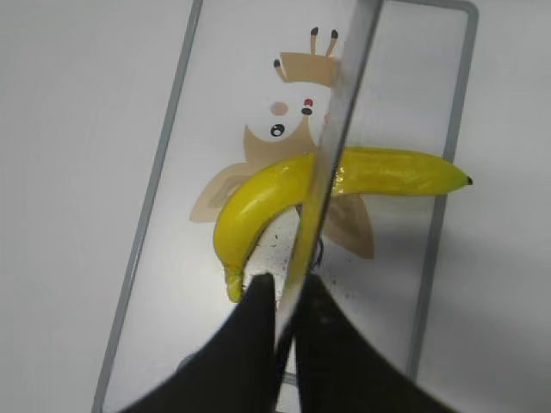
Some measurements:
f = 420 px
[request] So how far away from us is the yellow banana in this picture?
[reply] Approx. 280mm.
